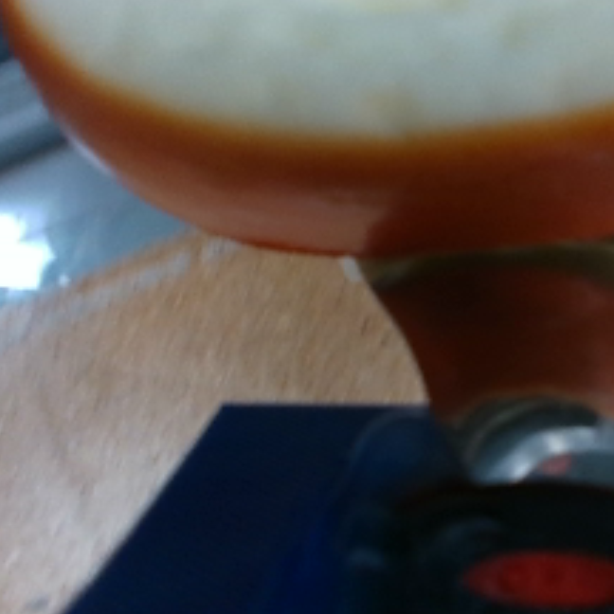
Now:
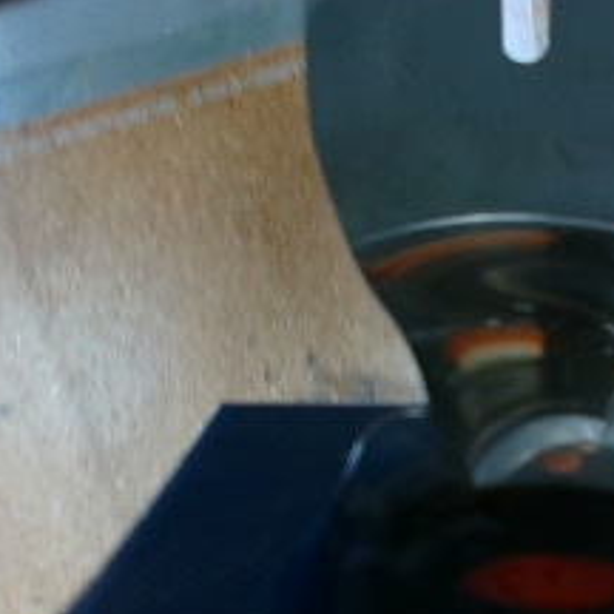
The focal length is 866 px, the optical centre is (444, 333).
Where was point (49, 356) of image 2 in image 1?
[87, 536]
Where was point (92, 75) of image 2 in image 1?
[102, 250]
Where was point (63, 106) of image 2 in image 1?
[75, 284]
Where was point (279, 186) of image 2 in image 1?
[314, 334]
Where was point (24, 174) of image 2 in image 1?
[55, 350]
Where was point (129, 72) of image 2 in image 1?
[140, 243]
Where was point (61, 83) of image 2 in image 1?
[71, 262]
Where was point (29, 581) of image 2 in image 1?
out of view
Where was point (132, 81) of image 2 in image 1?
[144, 251]
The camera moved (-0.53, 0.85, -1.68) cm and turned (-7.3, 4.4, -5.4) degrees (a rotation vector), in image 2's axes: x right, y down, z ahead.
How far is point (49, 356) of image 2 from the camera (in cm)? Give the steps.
Match in image 1: (87, 536)
Lens distortion: small
Corrected for the turn = (87, 536) rotated by (7.3, -4.4, 5.4) degrees = (1, 390)
Disparity in x = 1 - 49 = -48 px
Pixels from centre = 1 - 444 = -443 px
Depth = (focal length * move right - pixels from centre * move ahead) / disparity = (866 * (-0.53) - (-443) * (-1.68)) / (-48) = (-458.98 - 744.24) / (-48) = -1203.22 / (-48) = 25.1 cm
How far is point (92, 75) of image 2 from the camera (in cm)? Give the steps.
Match in image 1: (102, 250)
Lens distortion: small
Corrected for the turn = (102, 250) rotated by (7.3, -4.4, 5.4) degrees = (29, 95)
Disparity in x = 29 - 92 = -63 px
Pixels from centre = 29 - 444 = -415 px
Depth = (focal length * move right - pixels from centre * move ahead) / disparity = (866 * (-0.53) - (-415) * (-1.68)) / (-63) = (-458.98 - 697.2) / (-63) = -1156.18 / (-63) = 18.4 cm
